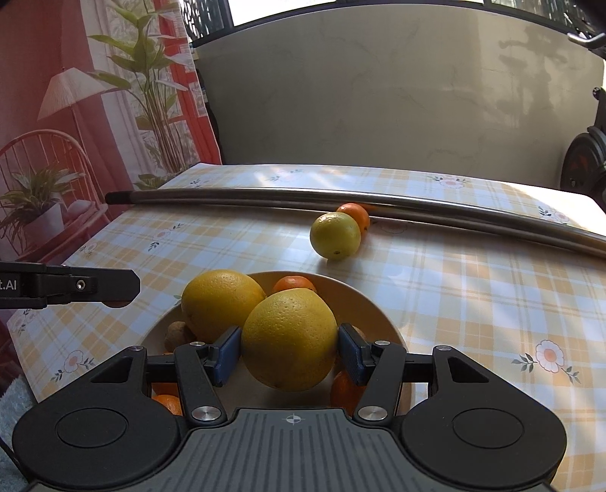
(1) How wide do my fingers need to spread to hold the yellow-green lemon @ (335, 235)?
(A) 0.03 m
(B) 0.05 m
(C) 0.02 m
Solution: (B)
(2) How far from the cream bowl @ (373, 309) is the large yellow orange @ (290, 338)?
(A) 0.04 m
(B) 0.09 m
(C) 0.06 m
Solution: (B)
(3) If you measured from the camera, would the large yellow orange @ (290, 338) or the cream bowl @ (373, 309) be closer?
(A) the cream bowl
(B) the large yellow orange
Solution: (B)
